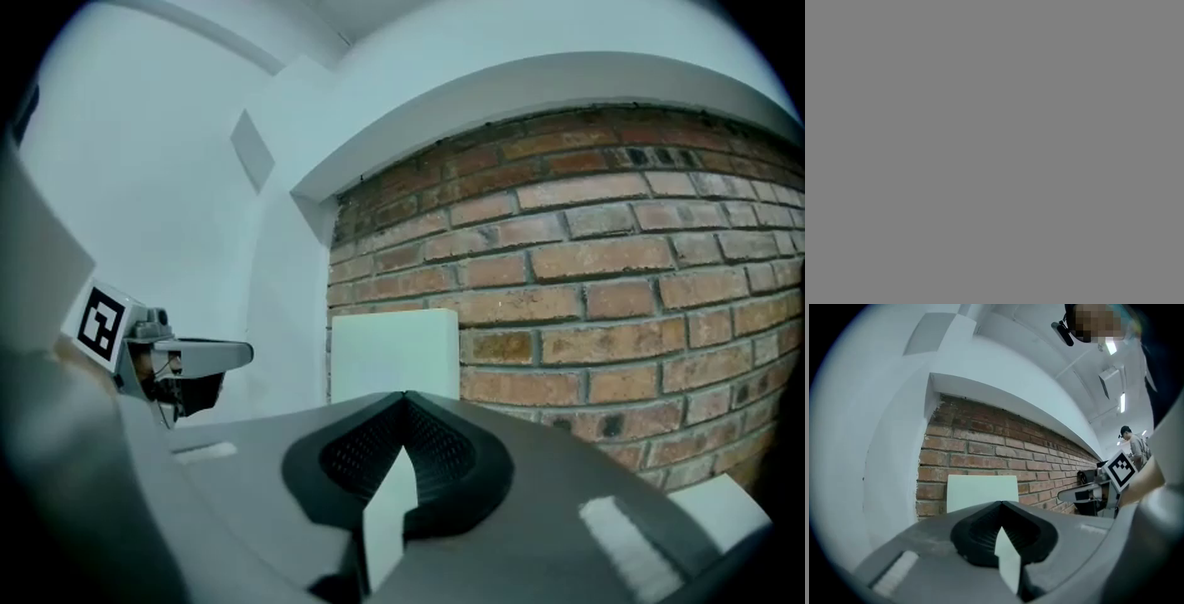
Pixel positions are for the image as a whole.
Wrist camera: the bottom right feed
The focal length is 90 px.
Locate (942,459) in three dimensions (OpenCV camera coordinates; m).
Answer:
(-0.207, 0.011, 0.288)

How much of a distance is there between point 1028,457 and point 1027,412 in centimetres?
25.6

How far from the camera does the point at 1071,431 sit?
2.014ft

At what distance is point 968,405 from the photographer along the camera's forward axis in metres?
0.40

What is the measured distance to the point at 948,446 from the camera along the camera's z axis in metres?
0.31

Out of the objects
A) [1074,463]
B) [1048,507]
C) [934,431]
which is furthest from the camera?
[1074,463]

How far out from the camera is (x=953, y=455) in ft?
1.02

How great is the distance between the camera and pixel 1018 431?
495 millimetres

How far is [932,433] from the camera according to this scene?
0.962ft

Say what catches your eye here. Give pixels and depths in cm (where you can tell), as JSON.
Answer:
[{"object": "brick courses", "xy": [979, 461], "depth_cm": 34.8}, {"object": "person", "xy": [1130, 442]}]

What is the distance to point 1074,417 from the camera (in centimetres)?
66.5

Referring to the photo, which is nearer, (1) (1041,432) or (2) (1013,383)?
(2) (1013,383)

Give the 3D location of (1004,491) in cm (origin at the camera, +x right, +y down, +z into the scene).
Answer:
(1.8, 12.3, 29.6)

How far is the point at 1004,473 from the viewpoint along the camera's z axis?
0.38 meters

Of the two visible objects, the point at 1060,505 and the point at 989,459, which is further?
the point at 1060,505

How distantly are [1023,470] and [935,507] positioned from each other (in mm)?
406

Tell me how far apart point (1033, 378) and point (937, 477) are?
0.67 meters

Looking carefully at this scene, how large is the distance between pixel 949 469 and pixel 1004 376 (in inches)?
17.81
